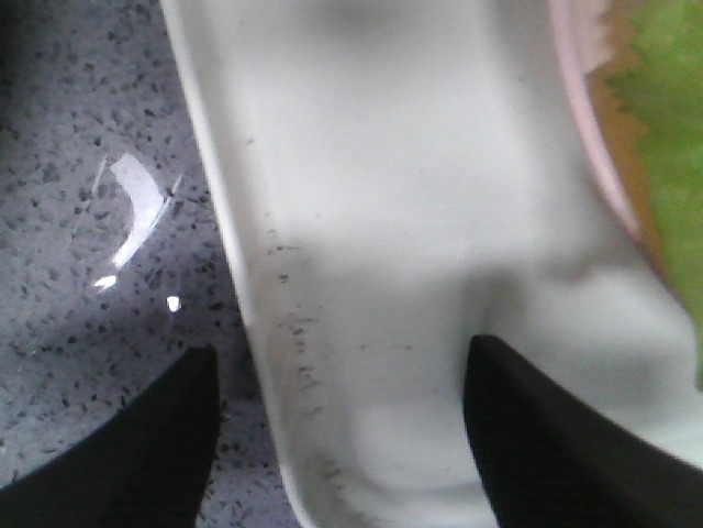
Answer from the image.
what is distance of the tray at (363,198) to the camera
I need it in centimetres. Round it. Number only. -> 13
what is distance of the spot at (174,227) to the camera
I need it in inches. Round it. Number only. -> 5
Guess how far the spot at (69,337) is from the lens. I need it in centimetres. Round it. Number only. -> 13
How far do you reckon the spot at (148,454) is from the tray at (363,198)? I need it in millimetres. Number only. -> 70
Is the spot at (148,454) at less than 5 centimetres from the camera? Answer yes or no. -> no
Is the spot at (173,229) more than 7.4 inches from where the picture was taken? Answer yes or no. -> no
